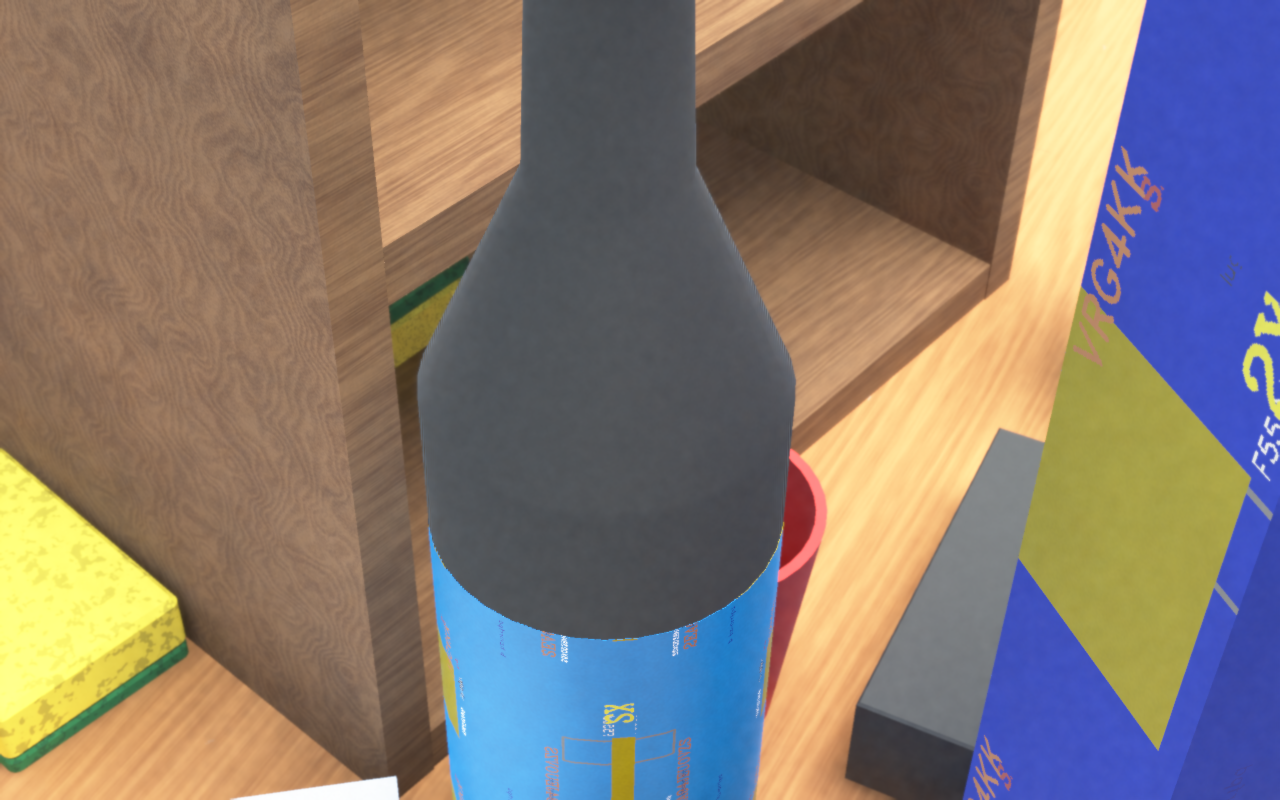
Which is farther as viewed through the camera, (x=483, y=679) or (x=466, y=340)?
(x=483, y=679)

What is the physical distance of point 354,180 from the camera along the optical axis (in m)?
0.380

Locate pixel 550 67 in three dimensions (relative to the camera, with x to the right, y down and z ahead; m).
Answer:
(-0.015, -0.056, 0.307)

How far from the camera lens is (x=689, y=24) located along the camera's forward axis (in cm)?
30.8

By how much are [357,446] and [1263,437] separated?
0.219 m

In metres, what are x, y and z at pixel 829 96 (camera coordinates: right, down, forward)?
(0.070, -0.113, 0.683)

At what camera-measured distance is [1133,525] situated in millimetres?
311

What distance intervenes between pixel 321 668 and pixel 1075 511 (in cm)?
24.2

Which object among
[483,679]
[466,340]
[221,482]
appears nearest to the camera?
[466,340]

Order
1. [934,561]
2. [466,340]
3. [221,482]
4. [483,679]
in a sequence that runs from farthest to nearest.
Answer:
[934,561], [221,482], [483,679], [466,340]

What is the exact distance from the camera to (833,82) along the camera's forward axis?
0.678 metres

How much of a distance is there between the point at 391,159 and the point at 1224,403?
0.697ft

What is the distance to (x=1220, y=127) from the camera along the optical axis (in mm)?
263

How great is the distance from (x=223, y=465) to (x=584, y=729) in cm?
13.9

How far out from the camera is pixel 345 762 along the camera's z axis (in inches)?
20.58

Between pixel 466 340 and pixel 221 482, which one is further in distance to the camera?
pixel 221 482

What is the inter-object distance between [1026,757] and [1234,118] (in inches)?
6.27

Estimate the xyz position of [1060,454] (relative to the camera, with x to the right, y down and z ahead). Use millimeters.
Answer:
(75, 10, 329)

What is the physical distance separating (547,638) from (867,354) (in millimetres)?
290

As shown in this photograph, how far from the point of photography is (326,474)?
1.428 ft

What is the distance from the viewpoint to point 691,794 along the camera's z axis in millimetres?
410

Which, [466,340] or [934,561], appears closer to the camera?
[466,340]

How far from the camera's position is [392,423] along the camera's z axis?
430 mm
